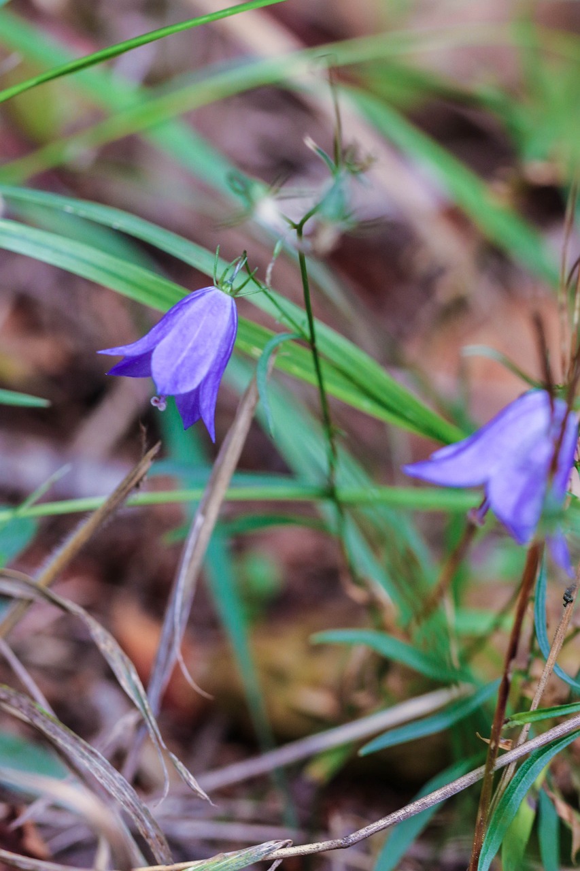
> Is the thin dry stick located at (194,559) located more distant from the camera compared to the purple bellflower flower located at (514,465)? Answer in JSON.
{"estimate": true}
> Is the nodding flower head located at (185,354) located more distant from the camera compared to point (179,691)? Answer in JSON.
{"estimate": false}
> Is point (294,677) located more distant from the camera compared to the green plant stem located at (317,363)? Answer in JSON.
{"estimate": true}
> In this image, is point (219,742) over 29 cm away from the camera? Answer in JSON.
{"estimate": false}
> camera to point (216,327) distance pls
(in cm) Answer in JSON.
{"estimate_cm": 13.5}
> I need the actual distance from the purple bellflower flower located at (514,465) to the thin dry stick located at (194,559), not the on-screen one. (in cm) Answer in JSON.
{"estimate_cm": 4.8}
